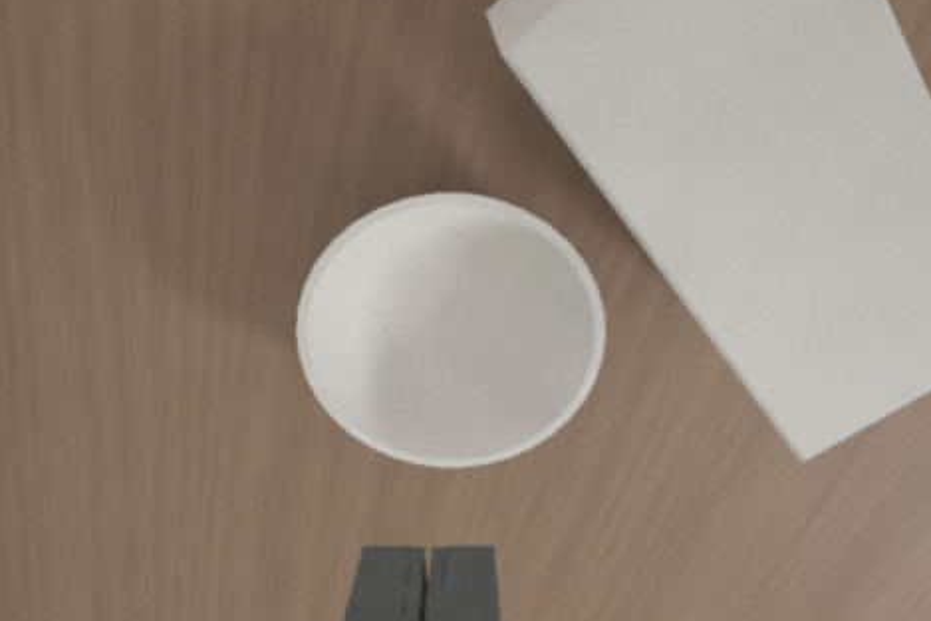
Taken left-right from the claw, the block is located 61 millimetres right.
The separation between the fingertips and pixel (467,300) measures 121 millimetres.
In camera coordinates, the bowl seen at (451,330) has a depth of 241 millimetres.
